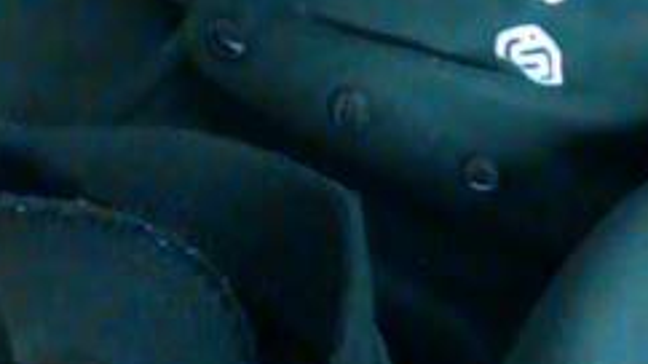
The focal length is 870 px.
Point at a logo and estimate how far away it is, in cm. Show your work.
Position in the image: (531, 52)
Edge pixels: (504, 30), (564, 75)
Apparent size = sqrt((564 - 504)^2 + (75 - 30)^2) = 75 px
Physical size: about 2.3 cm
Depth = focal length * physical size / apparent size = 870 * 2.3 / 75 = 26.7 cm
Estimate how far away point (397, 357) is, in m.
0.25
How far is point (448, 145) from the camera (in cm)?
25.4
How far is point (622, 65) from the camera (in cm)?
26.9
